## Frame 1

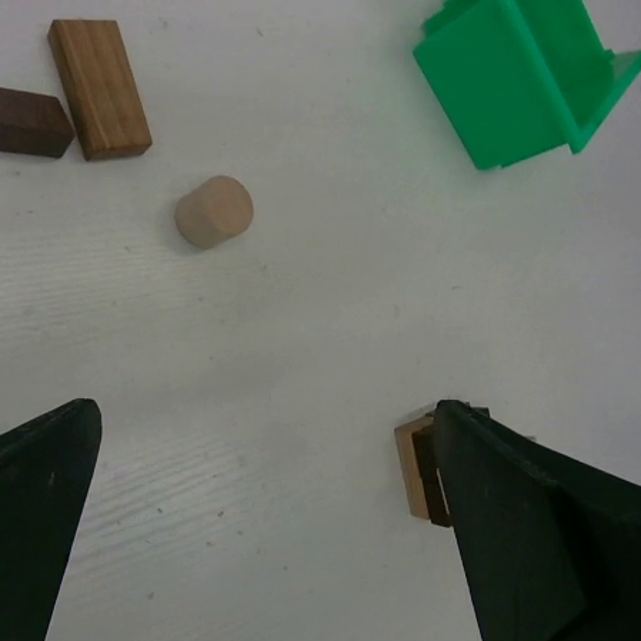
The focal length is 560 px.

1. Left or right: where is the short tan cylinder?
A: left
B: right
A: left
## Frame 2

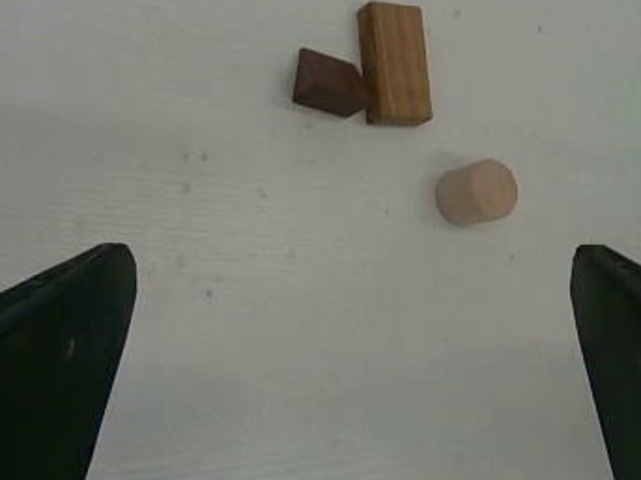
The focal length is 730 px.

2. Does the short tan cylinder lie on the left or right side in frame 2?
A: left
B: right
B: right
